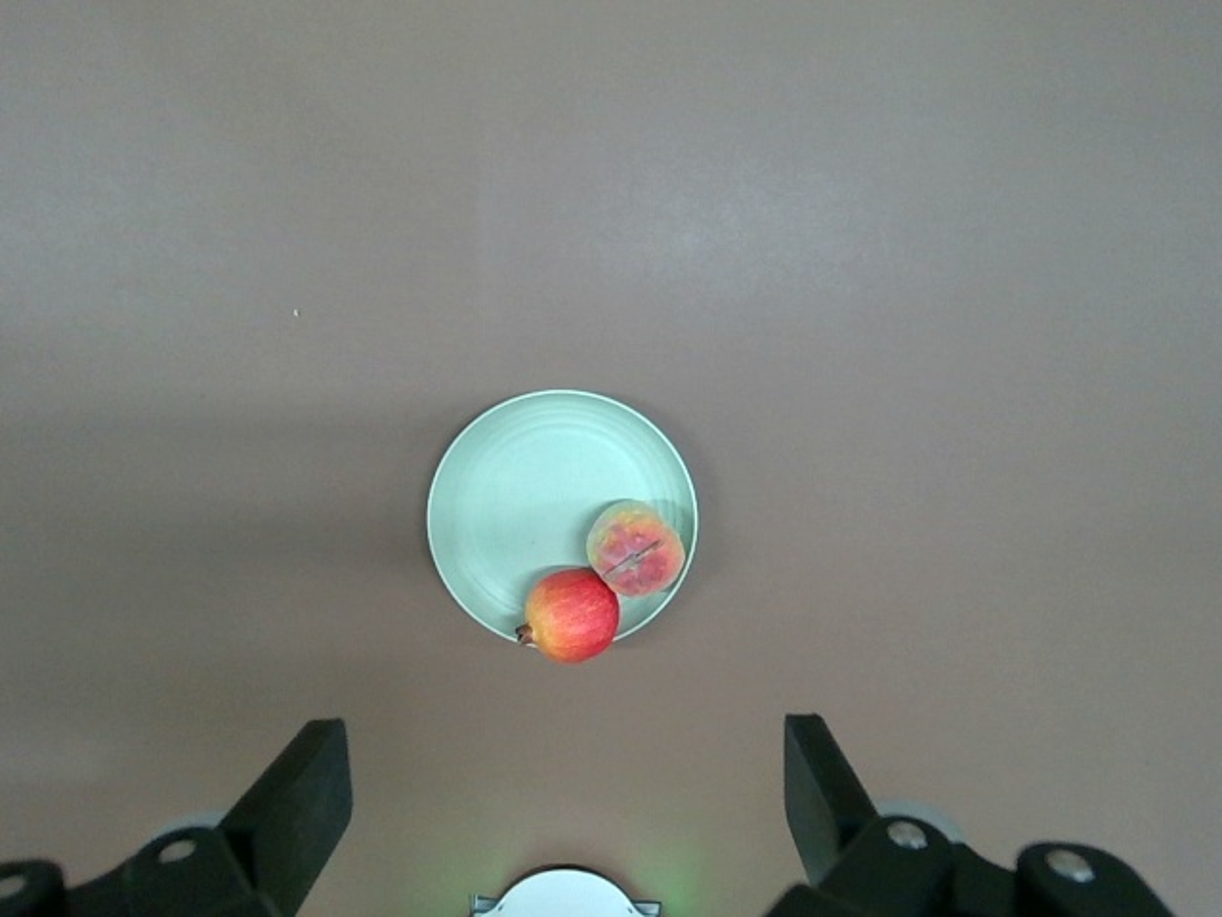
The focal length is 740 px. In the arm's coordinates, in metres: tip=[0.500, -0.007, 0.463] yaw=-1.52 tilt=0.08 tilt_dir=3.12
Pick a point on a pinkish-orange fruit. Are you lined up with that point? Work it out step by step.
Pinkish-orange fruit: at (634, 549)
Where the gripper would land: (600, 426)
Error right in the image: about 0.026 m
Error up in the image: about -0.090 m
Image right, in the arm's axes = (cos(yaw), sin(yaw)) = (cos(-1.52), sin(-1.52)) = (0.051, -0.999)
Image up, in the arm's axes = (-sin(yaw), cos(yaw)) = (0.999, 0.051)
Move = error right * image right + error up * image up = 0.026 * (0.051, -0.999) + (-0.090) * (0.999, 0.051) = (-0.089, -0.031) m
Target = tip + move = (0.500, -0.007) + (-0.089, -0.031) = (0.411, -0.038) m
Length of the move = sqrt((-0.089)^2 + (-0.031)^2) = 0.094 m
Lined up (within 0.02 m)? 0.094 >= 0.02, so no
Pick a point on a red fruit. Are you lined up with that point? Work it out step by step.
Red fruit: at (569, 625)
Where the gripper would land: (600, 426)
Error right in the image: about -0.026 m
Error up in the image: about -0.154 m
Image right, in the arm's axes = (cos(yaw), sin(yaw)) = (cos(-1.52), sin(-1.52)) = (0.051, -0.999)
Image up, in the arm's axes = (-sin(yaw), cos(yaw)) = (0.999, 0.051)
Move = error right * image right + error up * image up = -0.026 * (0.051, -0.999) + (-0.154) * (0.999, 0.051) = (-0.155, 0.018) m
Target = tip + move = (0.500, -0.007) + (-0.155, 0.018) = (0.345, 0.011) m
Length of the move = sqrt((-0.155)^2 + 0.018^2) = 0.156 m
Lined up (within 0.02 m)? 0.156 >= 0.02, so no
